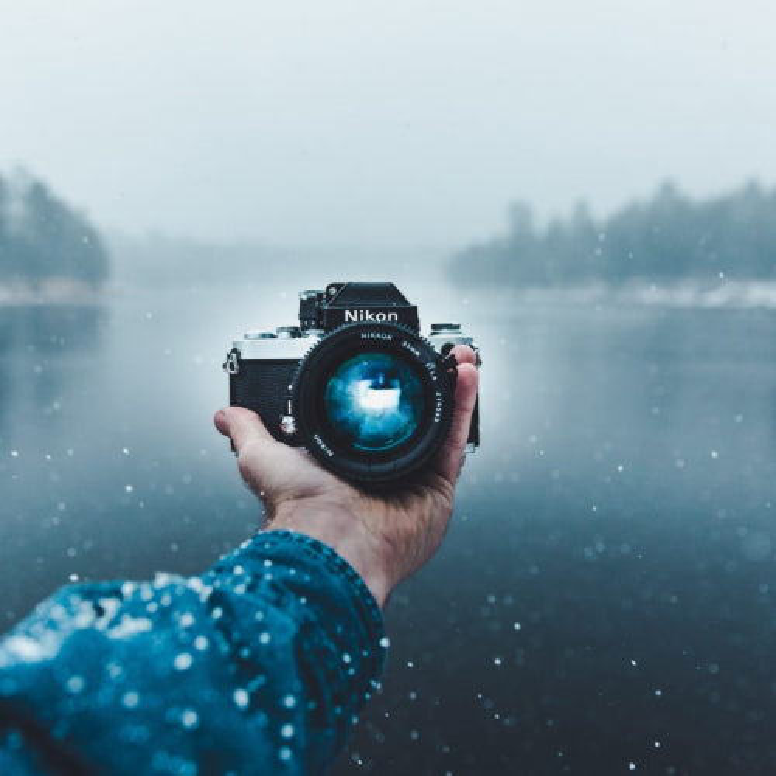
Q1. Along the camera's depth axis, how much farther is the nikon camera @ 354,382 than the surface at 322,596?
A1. 17.7 cm

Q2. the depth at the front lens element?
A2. 62.8 cm

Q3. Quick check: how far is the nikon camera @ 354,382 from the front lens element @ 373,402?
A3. 1.6 cm

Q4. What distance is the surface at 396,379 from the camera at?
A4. 62.8 cm

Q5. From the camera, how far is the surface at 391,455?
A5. 61.0 cm

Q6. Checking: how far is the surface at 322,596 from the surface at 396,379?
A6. 20.2 cm

